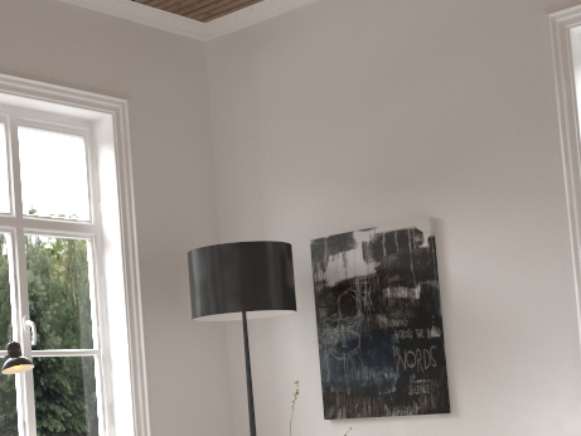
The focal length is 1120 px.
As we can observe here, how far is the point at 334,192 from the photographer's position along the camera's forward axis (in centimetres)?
567

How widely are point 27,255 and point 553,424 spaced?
2515 mm

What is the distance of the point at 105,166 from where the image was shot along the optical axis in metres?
5.65

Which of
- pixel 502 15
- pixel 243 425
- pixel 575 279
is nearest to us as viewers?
pixel 575 279

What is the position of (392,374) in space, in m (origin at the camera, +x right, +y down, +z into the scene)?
(0.48, 0.74, 5.34)

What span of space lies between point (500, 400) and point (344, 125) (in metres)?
1.56

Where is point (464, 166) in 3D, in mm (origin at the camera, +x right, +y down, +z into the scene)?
(781, -225, 5246)

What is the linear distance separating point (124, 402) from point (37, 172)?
1.22 metres

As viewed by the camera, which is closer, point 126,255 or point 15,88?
point 15,88

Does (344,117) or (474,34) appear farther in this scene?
(344,117)

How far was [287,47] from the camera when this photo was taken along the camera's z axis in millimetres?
5923

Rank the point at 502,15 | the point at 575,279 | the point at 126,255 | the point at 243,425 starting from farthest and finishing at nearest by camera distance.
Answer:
the point at 243,425
the point at 126,255
the point at 502,15
the point at 575,279

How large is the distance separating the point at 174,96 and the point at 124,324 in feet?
4.25

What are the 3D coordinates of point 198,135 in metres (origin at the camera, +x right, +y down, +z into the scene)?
(-0.50, -0.45, 6.11)

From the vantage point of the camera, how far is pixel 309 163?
5782mm

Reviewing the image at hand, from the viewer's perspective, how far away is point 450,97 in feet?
17.5

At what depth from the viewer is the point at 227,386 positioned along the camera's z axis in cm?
596

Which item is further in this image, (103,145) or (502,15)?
(103,145)

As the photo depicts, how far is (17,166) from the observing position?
5270 mm

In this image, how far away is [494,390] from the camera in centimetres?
506

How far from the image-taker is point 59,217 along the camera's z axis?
17.9ft

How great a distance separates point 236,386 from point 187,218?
0.94 meters

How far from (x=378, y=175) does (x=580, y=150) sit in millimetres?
978
